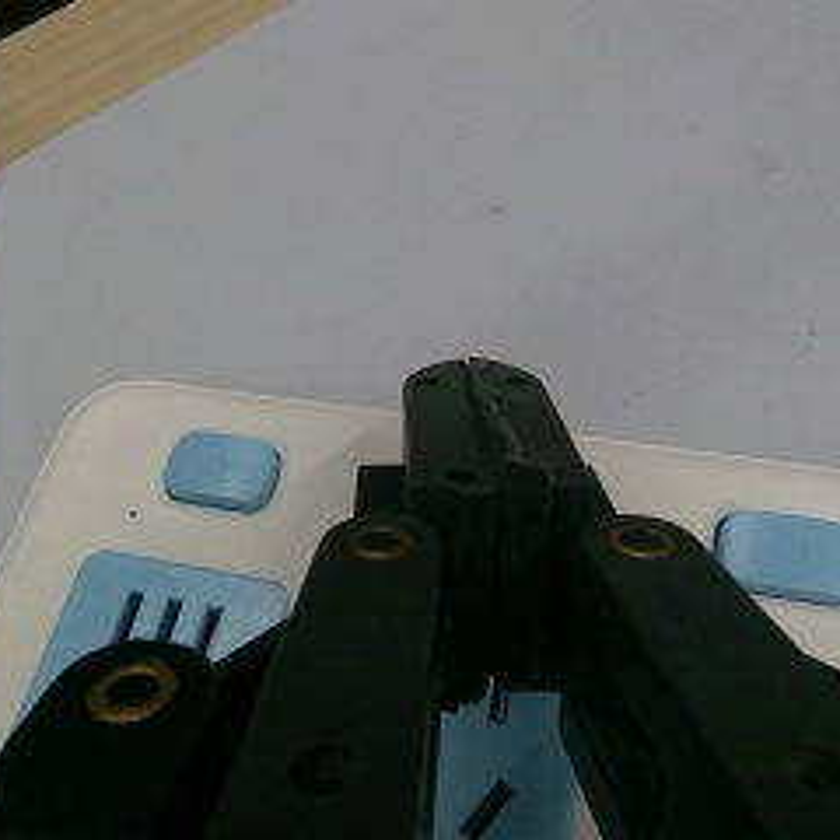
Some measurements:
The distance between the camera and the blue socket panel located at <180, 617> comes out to 11.0 cm.
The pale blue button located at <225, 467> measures 1.1 cm across.
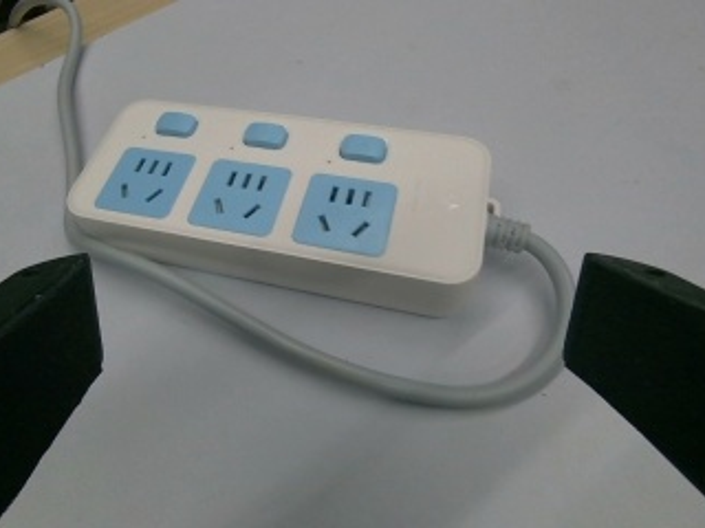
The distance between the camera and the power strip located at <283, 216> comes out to 18.1 cm.
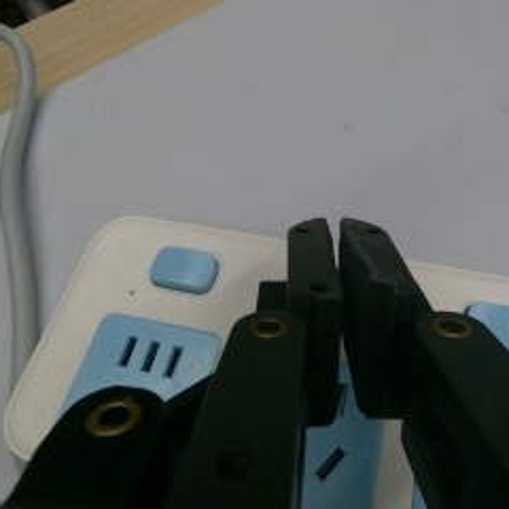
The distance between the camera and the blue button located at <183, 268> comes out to 12.6 cm.
